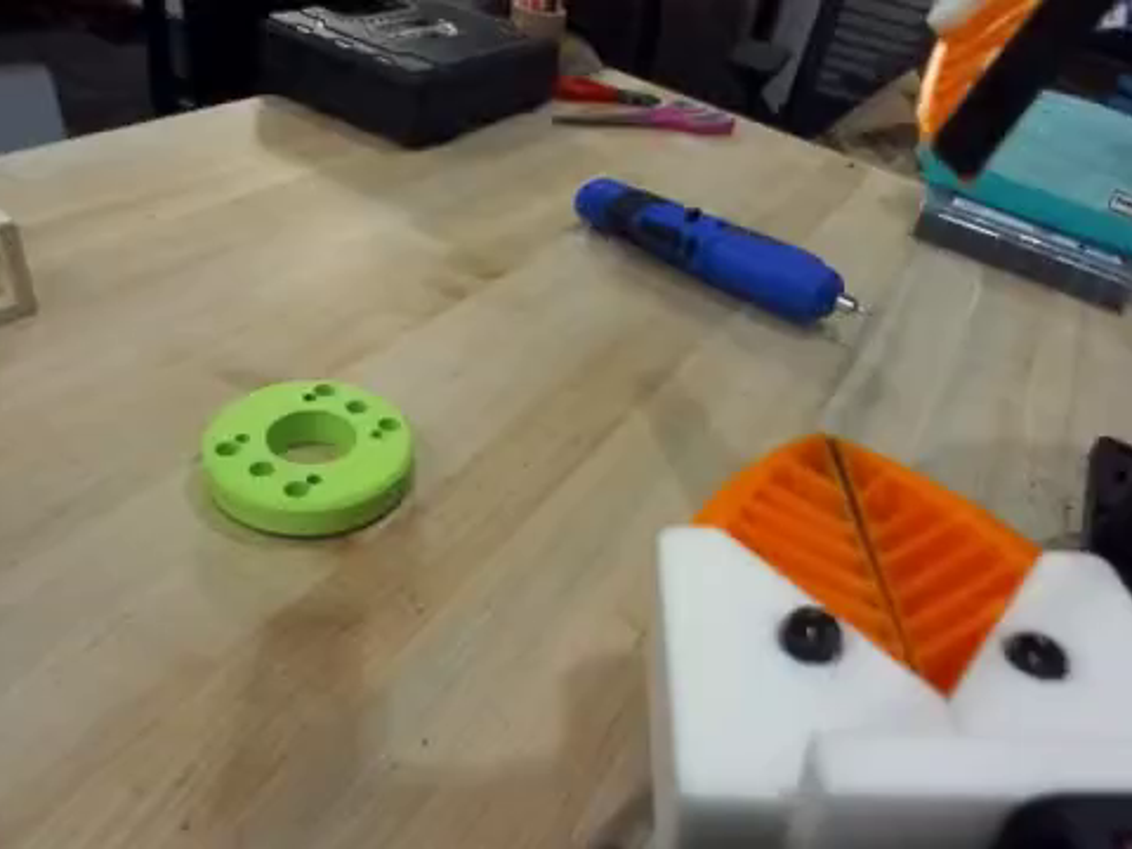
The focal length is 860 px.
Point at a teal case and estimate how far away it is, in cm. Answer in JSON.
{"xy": [1100, 175], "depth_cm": 73.9}
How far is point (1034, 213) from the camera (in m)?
0.76
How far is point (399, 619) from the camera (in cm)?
34.0
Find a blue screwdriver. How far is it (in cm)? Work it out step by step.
Position in the image: (713, 244)
Edges: (580, 189), (853, 312)
Span in pixels = sqrt((853 - 580)^2 + (312 - 189)^2) = 299 px
True span: about 21.8 cm
Distance = focal length * true span / span in pixels = 860 * 21.8 / 299 = 62.7 cm
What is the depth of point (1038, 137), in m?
0.76
